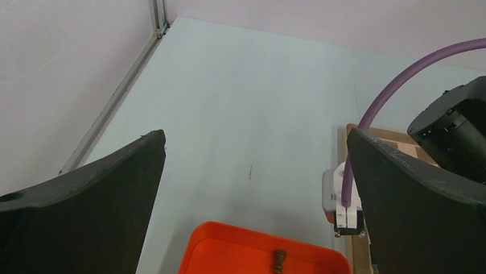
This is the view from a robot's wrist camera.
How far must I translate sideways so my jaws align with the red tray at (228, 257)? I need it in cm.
Left 3.8cm.
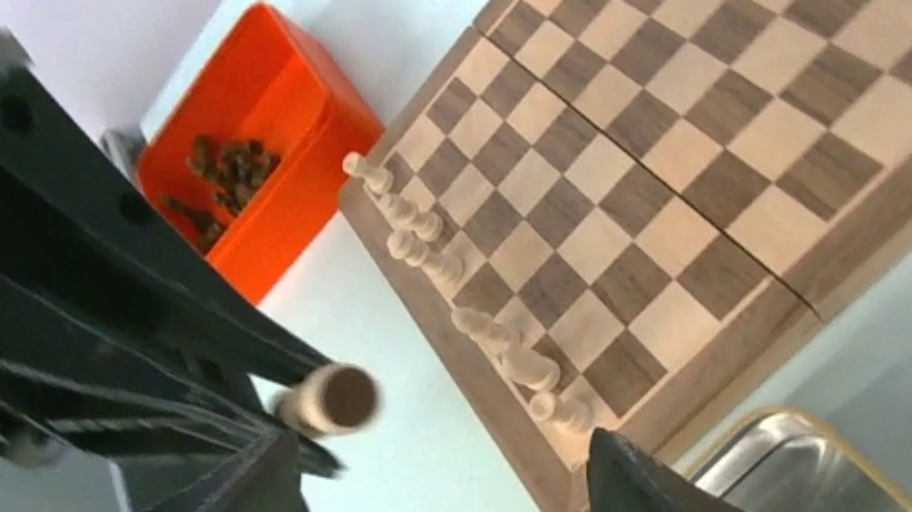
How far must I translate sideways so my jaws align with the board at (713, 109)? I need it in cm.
Right 12.4cm.
